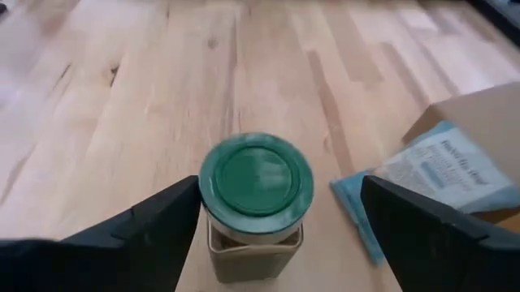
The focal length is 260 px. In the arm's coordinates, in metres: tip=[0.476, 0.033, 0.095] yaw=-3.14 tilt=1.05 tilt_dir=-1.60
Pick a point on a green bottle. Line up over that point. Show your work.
Green bottle: at (256, 203)
Where the gripper would land: (284, 190)
Gap right in the picture: about -0.012 m
Gap up in the picture: about -0.010 m
Picture right, in the arm's axes = (cos(yaw), sin(yaw)) = (cos(-3.14), sin(-3.14)) = (-1.000, -0.002)
Picture up, in the arm's axes = (-sin(yaw), cos(yaw)) = (0.002, -1.000)
Move = gap right * picture right + gap up * picture up = -0.012 * (-1.000, -0.002) + (-0.010) * (0.002, -1.000) = (0.012, 0.010) m
Target = tip + move = (0.476, 0.033) + (0.012, 0.010) = (0.488, 0.043) m
Distance to move = sqrt(0.012^2 + 0.010^2) = 0.016 m
Already lined up (within 0.02 m)? 0.016 < 0.02, so yes
